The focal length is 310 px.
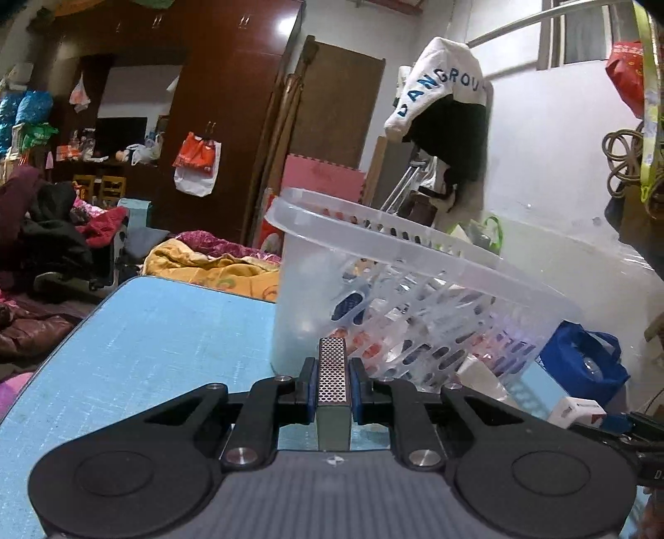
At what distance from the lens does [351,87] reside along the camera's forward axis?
7.777ft

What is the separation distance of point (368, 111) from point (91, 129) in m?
2.632

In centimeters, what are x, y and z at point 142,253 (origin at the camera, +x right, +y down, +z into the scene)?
(-73.6, -16.0, 104.0)

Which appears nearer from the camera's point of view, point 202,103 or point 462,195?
point 462,195

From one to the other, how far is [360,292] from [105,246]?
0.871 meters

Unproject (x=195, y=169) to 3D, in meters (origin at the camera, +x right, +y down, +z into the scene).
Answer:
(-1.004, -0.920, 1.995)

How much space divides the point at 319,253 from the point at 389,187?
2.634 metres

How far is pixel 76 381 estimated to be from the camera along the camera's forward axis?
0.146m

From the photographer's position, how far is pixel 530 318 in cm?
21.4

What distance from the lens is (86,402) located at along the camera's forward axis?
0.452 feet

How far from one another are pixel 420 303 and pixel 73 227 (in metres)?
0.883

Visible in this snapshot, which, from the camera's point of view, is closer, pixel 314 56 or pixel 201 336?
pixel 201 336

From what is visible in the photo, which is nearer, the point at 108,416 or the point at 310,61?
the point at 108,416

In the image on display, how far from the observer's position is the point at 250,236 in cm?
246.5

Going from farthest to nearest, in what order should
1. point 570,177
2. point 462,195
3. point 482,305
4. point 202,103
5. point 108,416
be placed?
point 202,103
point 462,195
point 570,177
point 482,305
point 108,416

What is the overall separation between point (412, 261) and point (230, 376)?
0.489 feet

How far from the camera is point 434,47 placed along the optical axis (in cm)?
95.6

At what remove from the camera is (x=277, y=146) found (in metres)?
2.362

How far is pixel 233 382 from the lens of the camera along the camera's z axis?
208 millimetres

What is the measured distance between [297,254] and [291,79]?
2749 mm

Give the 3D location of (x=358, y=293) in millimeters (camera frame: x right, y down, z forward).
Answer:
(16, -1, 191)

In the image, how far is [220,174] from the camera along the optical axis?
6.825ft

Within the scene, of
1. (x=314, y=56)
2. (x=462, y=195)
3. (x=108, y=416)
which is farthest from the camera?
(x=314, y=56)
